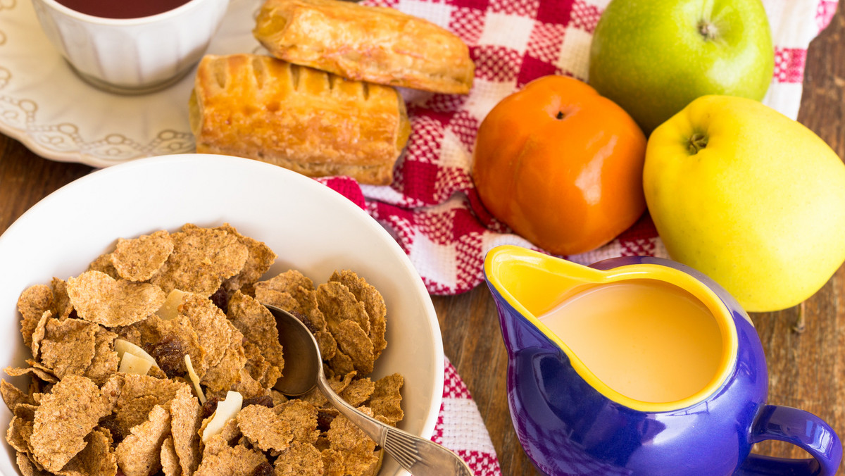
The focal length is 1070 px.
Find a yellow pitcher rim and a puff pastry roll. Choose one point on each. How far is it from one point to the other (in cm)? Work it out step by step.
Yellow pitcher rim: pixel (613, 277), depth ≈ 36.8 cm
Puff pastry roll: pixel (297, 118), depth ≈ 45.0 cm
Difference in the image plane ≈ 13.4 cm
Depth difference = 45.0 - 36.8 = 8.2 cm
Straight-line distance = √(difference in the image plane² + depth difference²) = √(13.4² + 8.2²) = 15.7 cm
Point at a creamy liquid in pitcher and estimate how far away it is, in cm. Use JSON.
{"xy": [641, 338], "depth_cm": 37.7}
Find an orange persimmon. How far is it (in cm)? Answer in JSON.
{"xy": [560, 165], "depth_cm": 44.0}
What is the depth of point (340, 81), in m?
0.462
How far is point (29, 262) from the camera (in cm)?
35.2
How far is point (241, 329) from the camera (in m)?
0.373
